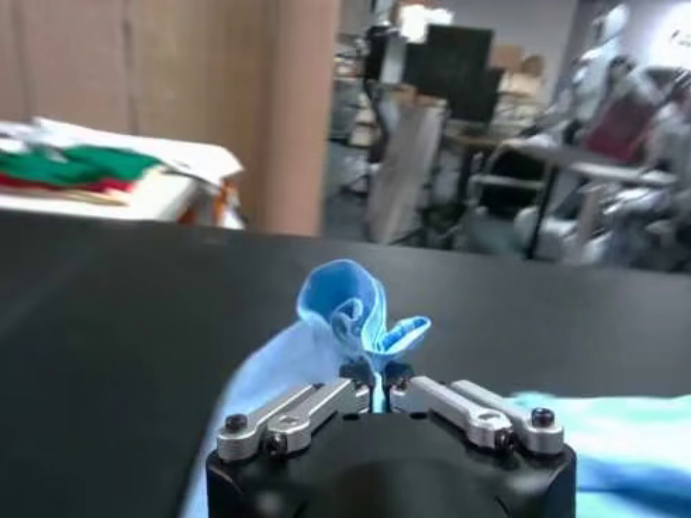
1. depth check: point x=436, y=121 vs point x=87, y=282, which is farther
point x=436, y=121
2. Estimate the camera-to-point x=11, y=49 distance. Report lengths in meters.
about 1.71 meters
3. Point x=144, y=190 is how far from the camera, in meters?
about 0.75 meters
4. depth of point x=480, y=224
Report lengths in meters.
about 3.63 meters
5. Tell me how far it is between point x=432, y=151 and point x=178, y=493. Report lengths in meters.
about 2.33 meters
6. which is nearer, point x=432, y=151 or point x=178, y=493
point x=178, y=493
